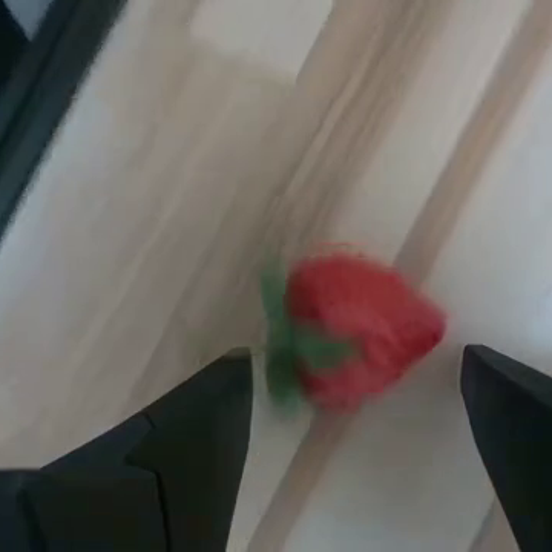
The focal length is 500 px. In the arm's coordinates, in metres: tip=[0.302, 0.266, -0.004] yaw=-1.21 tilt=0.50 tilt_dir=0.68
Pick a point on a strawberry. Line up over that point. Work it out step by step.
Strawberry: at (356, 324)
Going straight down, the gripper lands at: (361, 363)
Gap right in the image ≈ -0.001 m
Gap up in the image ≈ 0.009 m
Image right, in the arm's axes = (cos(yaw), sin(yaw)) = (cos(-1.21), sin(-1.21)) = (0.353, -0.936)
Image up, in the arm's axes = (-sin(yaw), cos(yaw)) = (0.936, 0.353)
Move = gap right * image right + gap up * image up = -0.001 * (0.353, -0.936) + 0.009 * (0.936, 0.353) = (0.008, 0.004) m
Target = tip + move = (0.302, 0.266) + (0.008, 0.004) = (0.310, 0.270) m
Distance to move = sqrt(0.008^2 + 0.004^2) = 0.009 m
Lined up already (within 0.02 m)? 0.009 < 0.02, so yes
